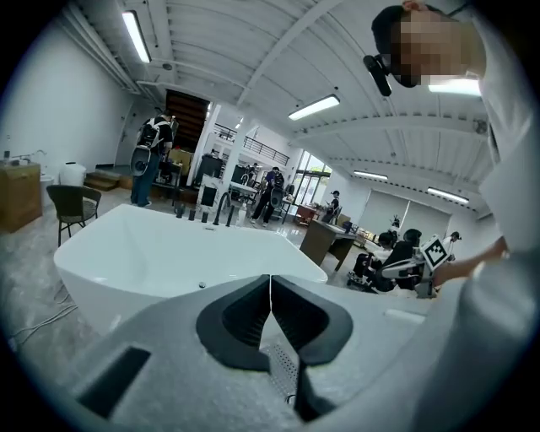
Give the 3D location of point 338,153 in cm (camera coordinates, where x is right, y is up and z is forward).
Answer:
(227.7, 191.5, 358.1)

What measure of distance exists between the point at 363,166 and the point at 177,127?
18.486 ft

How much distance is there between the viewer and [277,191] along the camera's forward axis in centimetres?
268.8

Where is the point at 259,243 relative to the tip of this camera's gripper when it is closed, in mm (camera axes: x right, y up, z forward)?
(-86, -218, 1004)

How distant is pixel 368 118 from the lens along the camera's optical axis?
1.59 metres

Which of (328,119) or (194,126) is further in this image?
(194,126)

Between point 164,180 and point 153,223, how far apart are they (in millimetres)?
2447

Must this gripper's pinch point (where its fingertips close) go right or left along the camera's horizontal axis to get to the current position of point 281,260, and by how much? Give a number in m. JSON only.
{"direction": "right", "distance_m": 0.105}

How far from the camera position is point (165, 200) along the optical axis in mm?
2395

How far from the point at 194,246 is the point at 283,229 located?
2.65 meters

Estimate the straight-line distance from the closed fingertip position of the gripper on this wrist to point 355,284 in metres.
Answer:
2.45

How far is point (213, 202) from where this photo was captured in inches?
103.45

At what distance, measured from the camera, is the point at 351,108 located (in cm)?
158.7

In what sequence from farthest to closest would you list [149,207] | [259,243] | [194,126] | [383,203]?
[383,203]
[194,126]
[149,207]
[259,243]

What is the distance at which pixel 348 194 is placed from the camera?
478.6 centimetres

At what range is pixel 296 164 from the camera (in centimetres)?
512.1

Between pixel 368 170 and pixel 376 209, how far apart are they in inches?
69.33

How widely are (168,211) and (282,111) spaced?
3.23m

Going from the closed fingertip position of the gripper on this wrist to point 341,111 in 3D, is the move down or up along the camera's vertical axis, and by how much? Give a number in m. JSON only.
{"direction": "up", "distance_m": 1.943}

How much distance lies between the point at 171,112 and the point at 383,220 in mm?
7891

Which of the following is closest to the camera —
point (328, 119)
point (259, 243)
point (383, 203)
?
point (259, 243)

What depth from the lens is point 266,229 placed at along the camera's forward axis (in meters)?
2.93

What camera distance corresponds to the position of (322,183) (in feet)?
15.08

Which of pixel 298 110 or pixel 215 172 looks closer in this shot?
pixel 298 110

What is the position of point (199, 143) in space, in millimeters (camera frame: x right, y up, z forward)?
(-1641, 1661, 2605)

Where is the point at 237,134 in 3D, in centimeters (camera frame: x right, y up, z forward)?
(-73.2, 188.1, 271.2)

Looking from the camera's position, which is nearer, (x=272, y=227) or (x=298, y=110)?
(x=298, y=110)
